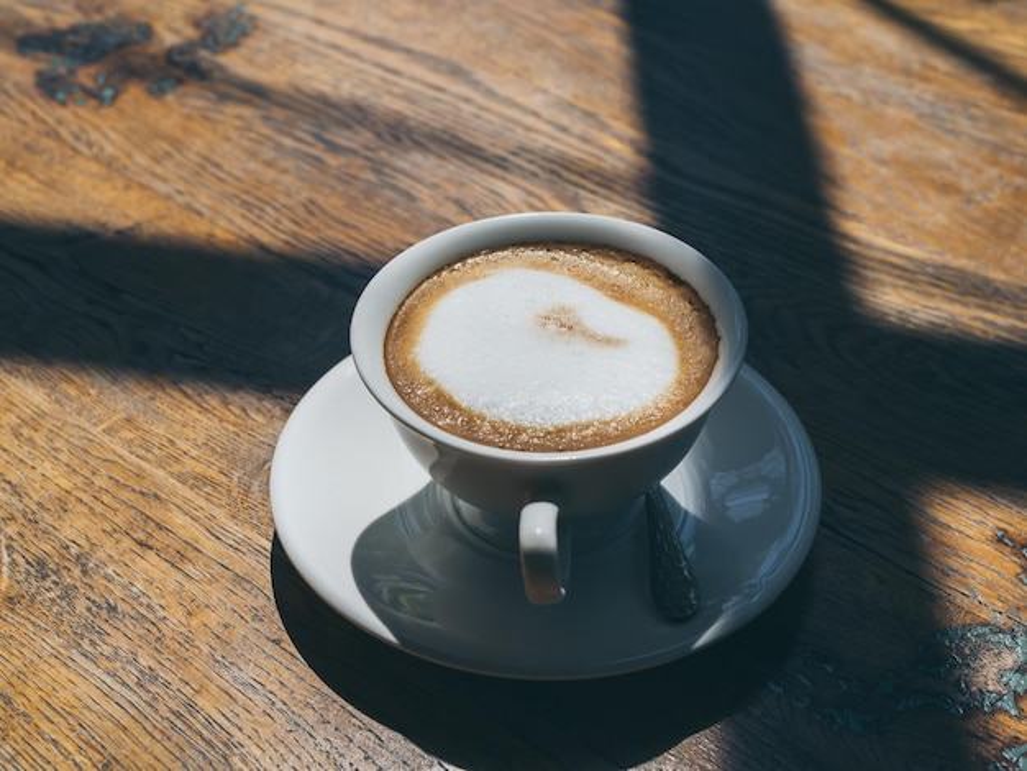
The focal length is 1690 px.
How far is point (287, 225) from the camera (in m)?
0.602
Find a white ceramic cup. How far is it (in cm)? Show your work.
Pixel: (527, 471)
Edge pixels: (507, 215), (563, 596)
Size in the image = √((563 − 507)² + (596 − 215)²) = 385 px
Actual size ≈ 9.8 cm
Depth = focal length × actual size ÷ size in the image = 1690 × 9.8 ÷ 385 = 43.0 cm
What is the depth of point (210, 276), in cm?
58.0
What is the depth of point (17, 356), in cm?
54.5
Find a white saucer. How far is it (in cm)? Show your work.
Pixel: (478, 581)
Edge pixels: (281, 537), (807, 547)
Size in the image = √((807 − 281)² + (547 − 537)²) = 526 px
Actual size ≈ 14.3 cm
Depth = focal length × actual size ÷ size in the image = 1690 × 14.3 ÷ 526 = 45.9 cm
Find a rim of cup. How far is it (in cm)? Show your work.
Pixel: (540, 232)
Edge pixels: (353, 317), (744, 310)
Size in the image = √((744 − 353)² + (317 − 310)²) = 391 px
Actual size ≈ 10.9 cm
Depth = focal length × actual size ÷ size in the image = 1690 × 10.9 ÷ 391 = 47.1 cm
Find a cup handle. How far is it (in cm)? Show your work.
Pixel: (540, 553)
Edge pixels: (537, 502), (545, 604)
Size in the image = √((545 − 537)² + (604 − 502)²) = 102 px
Actual size ≈ 2.5 cm
Depth = focal length × actual size ÷ size in the image = 1690 × 2.5 ÷ 102 = 41.4 cm
